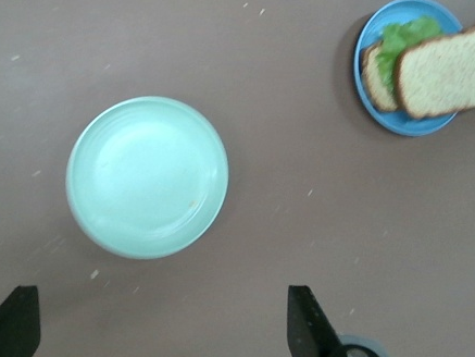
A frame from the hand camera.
[INFO] the green plate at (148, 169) left/right of gripper: left
[INFO] the green plate forward offset from the fingertips along the approach axis (centimeters): 37
